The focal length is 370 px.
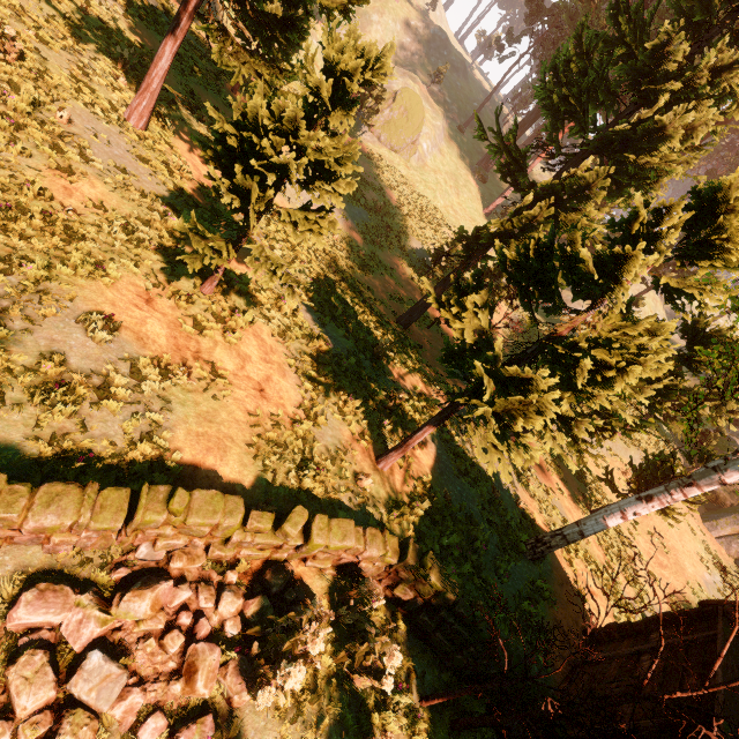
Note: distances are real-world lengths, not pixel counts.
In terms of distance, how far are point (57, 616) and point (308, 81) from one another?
7941 mm

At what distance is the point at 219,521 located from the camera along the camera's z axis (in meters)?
4.89

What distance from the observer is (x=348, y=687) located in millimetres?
5664

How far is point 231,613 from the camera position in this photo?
5055 mm

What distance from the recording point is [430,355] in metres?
19.0

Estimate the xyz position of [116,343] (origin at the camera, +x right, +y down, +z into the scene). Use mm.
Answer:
(-4496, -461, 6555)

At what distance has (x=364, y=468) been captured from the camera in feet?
29.9

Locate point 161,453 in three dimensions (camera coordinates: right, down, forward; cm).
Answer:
(-334, 134, 591)

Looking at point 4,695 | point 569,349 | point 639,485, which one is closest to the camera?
point 4,695

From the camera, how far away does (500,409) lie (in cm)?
645

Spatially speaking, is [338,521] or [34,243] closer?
[338,521]

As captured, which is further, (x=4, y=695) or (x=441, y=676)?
(x=441, y=676)

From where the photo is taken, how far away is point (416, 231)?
3008cm

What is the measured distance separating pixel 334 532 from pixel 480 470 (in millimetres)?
8568

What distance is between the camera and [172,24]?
10492 mm

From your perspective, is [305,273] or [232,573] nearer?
[232,573]

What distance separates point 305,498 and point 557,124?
16697mm

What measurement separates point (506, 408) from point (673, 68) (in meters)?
13.1

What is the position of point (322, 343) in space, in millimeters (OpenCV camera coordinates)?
(-1412, -784, 11156)

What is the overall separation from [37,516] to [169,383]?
3225mm

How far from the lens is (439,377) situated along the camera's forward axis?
17.0m

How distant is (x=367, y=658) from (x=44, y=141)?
1267 centimetres

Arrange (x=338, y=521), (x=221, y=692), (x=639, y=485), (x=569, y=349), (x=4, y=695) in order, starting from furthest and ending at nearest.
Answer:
1. (x=639, y=485)
2. (x=569, y=349)
3. (x=338, y=521)
4. (x=221, y=692)
5. (x=4, y=695)
